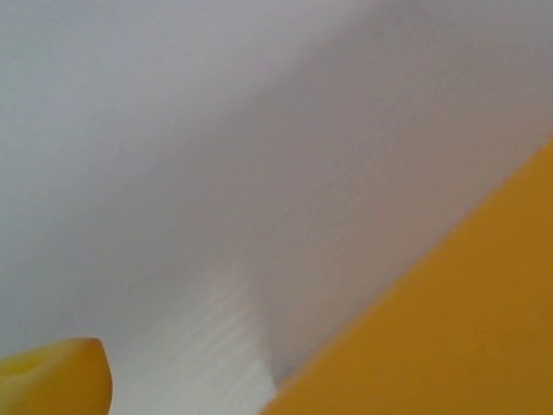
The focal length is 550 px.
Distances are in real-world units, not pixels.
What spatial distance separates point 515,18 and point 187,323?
17.1 centimetres

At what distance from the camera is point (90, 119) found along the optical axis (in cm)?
20.3

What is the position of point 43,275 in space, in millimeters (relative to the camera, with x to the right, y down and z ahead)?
(-79, 23, 199)

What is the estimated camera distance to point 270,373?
7.76 inches

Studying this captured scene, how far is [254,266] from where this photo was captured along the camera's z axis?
0.200 m

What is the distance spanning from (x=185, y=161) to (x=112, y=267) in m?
0.044

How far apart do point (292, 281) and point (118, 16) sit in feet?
0.385

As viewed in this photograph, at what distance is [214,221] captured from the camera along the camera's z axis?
201mm

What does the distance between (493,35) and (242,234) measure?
0.125 meters

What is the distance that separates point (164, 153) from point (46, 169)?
0.041m

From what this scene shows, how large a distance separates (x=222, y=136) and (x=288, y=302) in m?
0.064

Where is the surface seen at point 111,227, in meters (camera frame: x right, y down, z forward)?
(-0.057, 0.006, 0.200)

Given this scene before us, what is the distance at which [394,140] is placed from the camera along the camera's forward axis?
0.665 feet

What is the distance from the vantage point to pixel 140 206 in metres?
0.201

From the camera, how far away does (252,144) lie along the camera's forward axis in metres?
0.202

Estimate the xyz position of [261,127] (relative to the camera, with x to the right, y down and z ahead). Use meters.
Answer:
(-0.005, -0.029, 0.203)

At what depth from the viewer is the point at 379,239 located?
7.88 inches

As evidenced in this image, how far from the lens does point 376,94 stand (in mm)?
204
